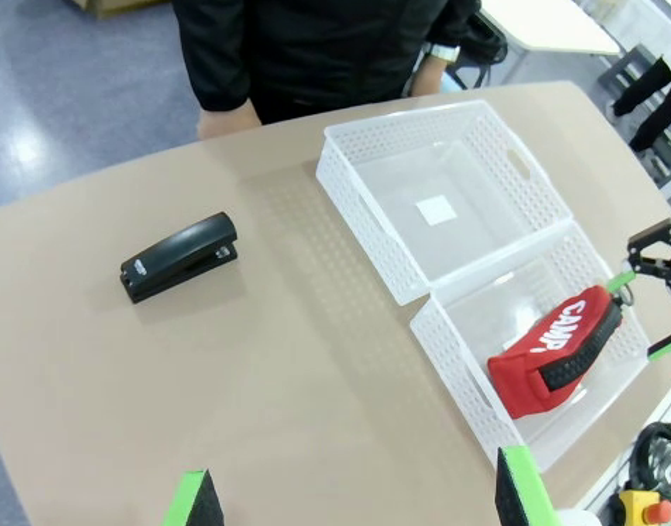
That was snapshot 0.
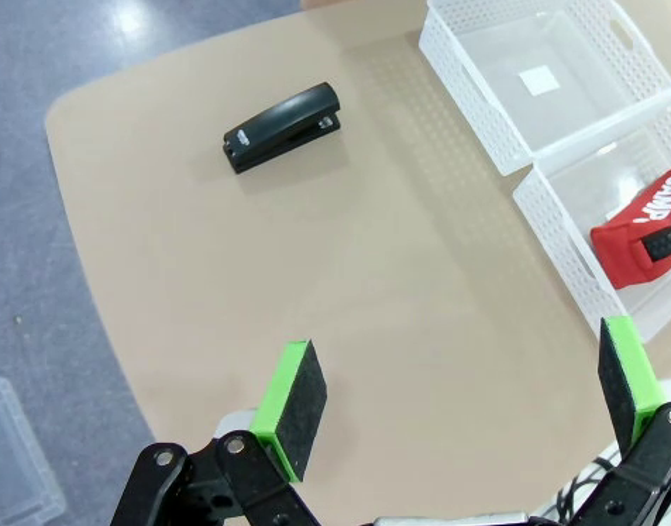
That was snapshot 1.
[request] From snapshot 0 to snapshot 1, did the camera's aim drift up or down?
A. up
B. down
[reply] B. down
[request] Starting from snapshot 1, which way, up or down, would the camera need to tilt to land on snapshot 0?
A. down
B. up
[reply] B. up
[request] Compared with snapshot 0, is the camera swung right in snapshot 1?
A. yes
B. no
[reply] B. no
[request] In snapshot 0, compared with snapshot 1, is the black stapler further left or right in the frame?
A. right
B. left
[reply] B. left
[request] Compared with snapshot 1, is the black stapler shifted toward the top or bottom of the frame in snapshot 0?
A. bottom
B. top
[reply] A. bottom
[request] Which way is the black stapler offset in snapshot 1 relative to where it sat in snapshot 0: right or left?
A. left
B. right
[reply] B. right
